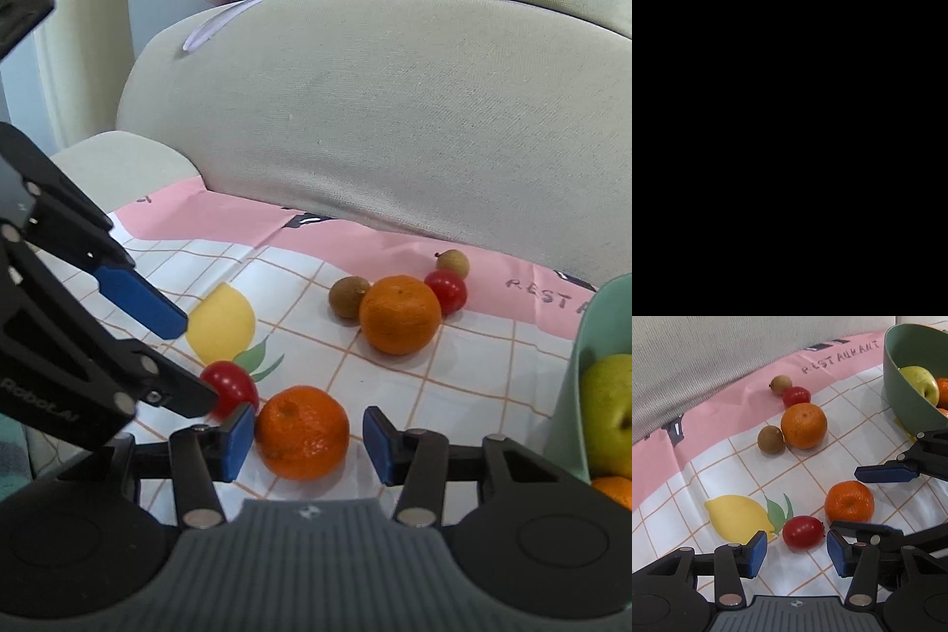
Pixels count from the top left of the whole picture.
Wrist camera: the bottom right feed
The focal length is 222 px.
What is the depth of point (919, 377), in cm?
19.6
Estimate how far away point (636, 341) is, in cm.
18.6
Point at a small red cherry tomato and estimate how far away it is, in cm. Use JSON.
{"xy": [802, 532], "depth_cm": 17.2}
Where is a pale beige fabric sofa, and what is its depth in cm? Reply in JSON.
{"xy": [706, 359], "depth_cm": 26.2}
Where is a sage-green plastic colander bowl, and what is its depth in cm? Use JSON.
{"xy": [899, 395], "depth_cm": 19.5}
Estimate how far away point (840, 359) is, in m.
0.295
